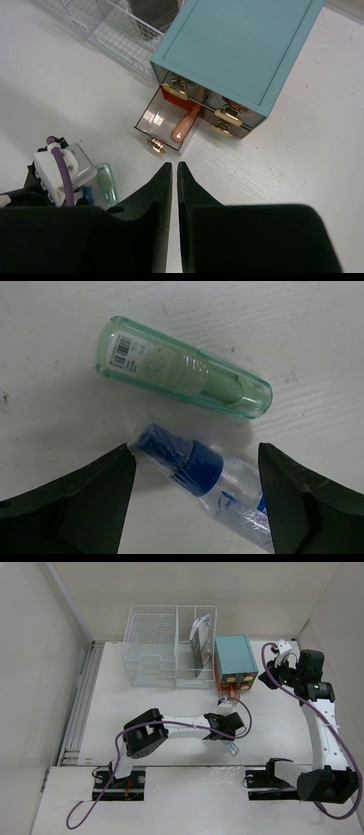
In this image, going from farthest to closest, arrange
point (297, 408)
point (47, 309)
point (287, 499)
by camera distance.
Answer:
point (297, 408), point (47, 309), point (287, 499)

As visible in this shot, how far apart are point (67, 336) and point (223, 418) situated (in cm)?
8.3

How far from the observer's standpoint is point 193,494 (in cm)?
14.9

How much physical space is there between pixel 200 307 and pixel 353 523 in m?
0.113

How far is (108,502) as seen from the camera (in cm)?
11.2

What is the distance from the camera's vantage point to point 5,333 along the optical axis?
13.3cm

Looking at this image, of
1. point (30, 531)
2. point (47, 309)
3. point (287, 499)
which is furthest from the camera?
point (47, 309)

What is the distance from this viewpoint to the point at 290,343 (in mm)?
145

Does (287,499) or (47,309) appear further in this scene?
(47,309)

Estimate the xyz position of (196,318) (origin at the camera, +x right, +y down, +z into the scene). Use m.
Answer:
(0.007, -0.046, 0.138)

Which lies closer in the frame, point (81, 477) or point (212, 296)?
point (81, 477)

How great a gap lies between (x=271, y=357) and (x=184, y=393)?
0.049 m

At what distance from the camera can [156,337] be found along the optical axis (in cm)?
13.4

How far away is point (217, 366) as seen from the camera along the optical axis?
5.50 inches

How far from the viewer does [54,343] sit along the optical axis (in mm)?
136

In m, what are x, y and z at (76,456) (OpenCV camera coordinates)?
(-0.053, 0.019, 0.152)

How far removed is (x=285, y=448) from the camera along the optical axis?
0.534 ft

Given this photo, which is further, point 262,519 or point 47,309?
point 262,519

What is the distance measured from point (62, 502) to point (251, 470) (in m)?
0.109

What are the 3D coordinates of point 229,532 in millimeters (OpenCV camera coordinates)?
(29, 69, 176)

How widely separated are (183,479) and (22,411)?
0.082m

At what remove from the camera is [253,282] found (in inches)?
5.33

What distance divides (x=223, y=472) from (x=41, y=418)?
0.093 meters
